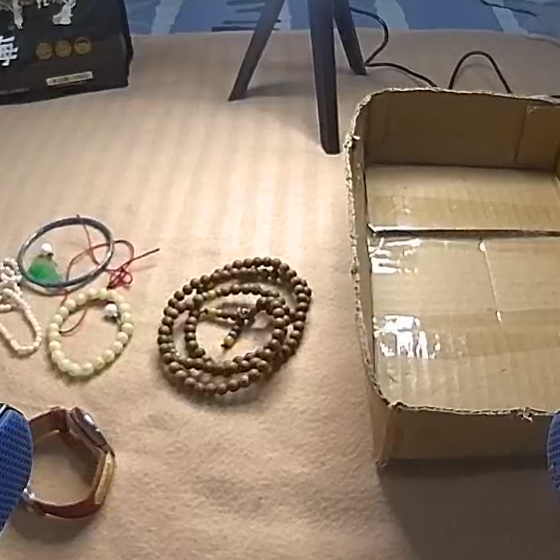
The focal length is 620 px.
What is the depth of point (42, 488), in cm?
27.8
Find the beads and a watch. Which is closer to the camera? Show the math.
Beads: at (234, 328), depth ≈ 35.3 cm
Watch: at (72, 461), depth ≈ 29.1 cm
Comparison: 29.1 < 35.3
Closer: watch
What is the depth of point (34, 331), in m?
0.356
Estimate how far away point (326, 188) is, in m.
0.456
